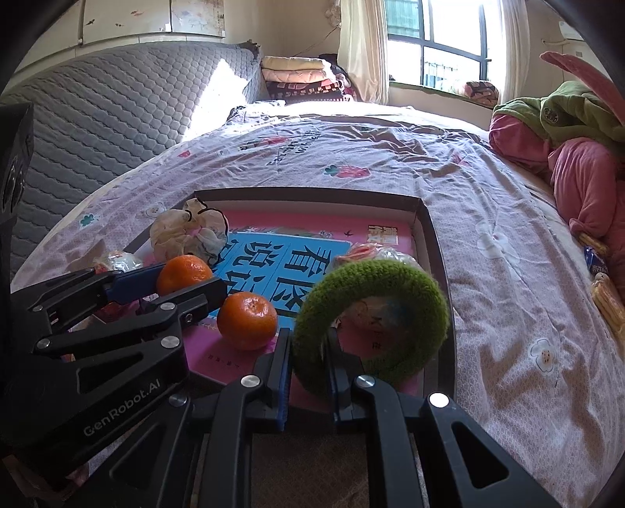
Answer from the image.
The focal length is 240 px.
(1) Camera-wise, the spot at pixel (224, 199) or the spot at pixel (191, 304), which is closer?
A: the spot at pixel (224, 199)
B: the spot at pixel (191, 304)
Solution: B
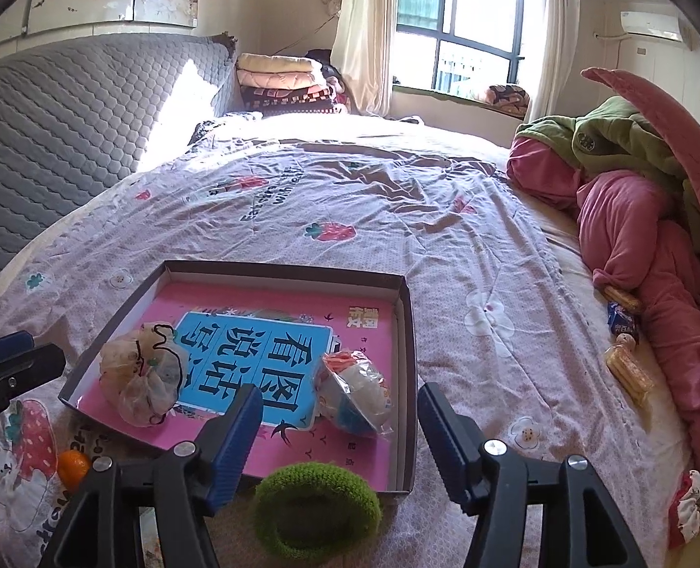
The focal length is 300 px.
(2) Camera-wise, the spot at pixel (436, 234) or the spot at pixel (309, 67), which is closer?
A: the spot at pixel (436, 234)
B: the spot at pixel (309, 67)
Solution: A
